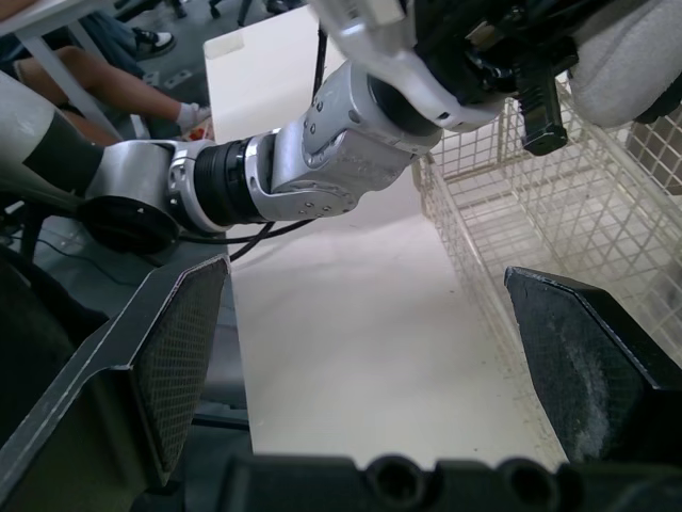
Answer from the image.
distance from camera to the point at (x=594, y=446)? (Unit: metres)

0.069

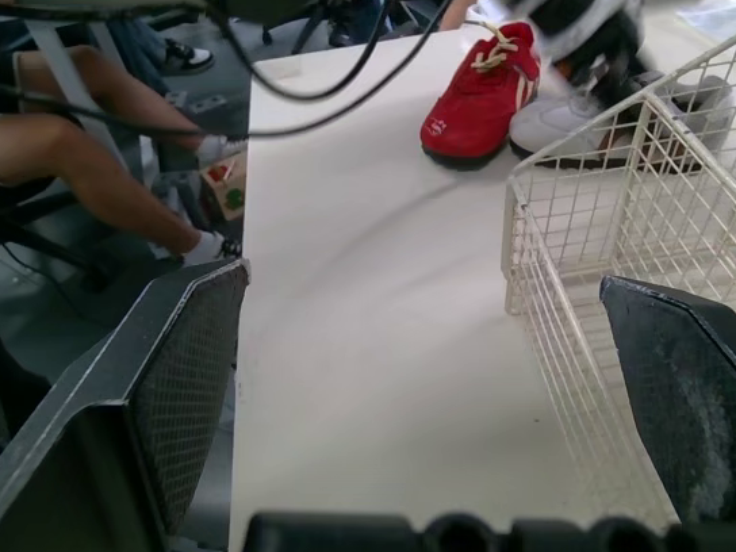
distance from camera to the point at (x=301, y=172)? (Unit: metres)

0.469

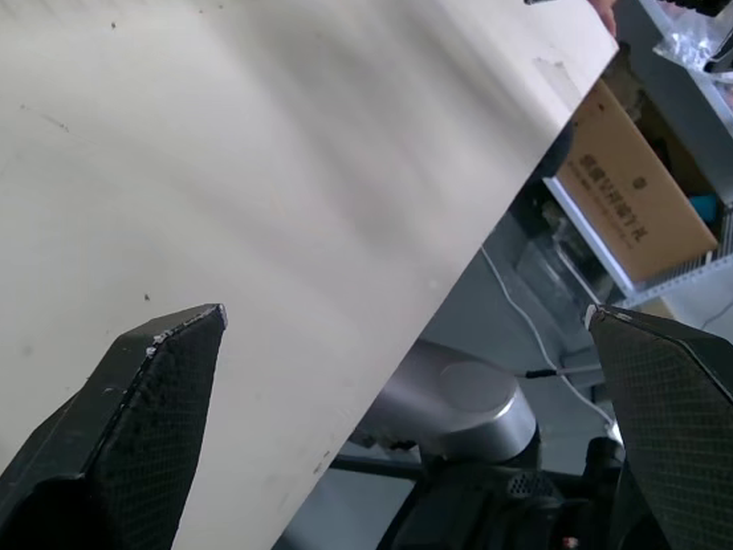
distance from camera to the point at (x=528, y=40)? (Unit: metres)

0.474

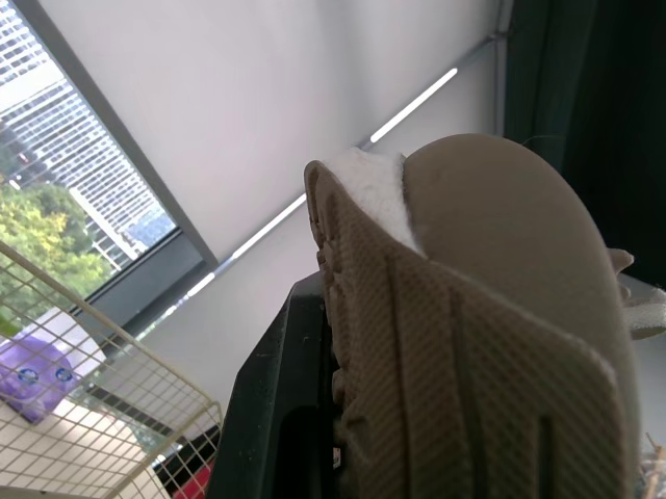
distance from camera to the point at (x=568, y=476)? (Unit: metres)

0.048

